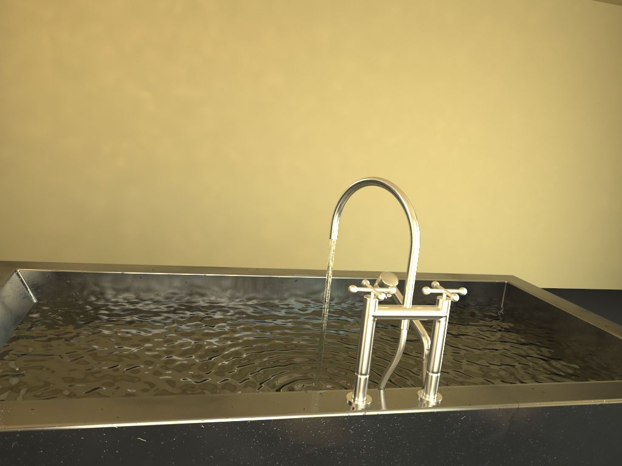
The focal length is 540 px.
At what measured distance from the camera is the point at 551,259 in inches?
205

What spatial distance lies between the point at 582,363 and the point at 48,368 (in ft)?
5.22

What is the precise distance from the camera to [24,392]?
4.07 feet

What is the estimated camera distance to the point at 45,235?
4.02m

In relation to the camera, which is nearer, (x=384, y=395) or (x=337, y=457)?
(x=337, y=457)

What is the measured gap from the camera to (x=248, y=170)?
430 centimetres

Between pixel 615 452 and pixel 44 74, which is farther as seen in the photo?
pixel 44 74

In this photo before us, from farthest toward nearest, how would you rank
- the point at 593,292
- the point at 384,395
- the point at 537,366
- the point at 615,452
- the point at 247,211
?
the point at 593,292 > the point at 247,211 > the point at 537,366 > the point at 615,452 > the point at 384,395

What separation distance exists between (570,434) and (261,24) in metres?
3.64

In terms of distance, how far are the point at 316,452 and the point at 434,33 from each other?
4.09 metres

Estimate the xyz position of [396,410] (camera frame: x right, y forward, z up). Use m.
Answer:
(0.17, 1.10, -0.38)

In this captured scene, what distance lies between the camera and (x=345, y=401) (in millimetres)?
1113

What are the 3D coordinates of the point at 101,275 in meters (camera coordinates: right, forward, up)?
(-0.72, 1.85, -0.17)

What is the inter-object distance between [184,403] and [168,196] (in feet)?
10.8

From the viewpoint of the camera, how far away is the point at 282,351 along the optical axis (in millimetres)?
1603

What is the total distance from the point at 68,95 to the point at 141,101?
0.50 meters

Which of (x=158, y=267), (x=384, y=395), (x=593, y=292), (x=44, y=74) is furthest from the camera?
(x=593, y=292)

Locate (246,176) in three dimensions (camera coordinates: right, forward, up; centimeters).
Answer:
(-52, 431, 38)

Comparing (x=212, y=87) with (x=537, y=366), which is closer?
(x=537, y=366)

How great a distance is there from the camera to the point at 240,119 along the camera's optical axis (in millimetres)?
4209

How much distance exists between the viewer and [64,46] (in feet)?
12.5

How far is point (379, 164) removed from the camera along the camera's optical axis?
4571 millimetres

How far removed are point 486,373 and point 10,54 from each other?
374cm
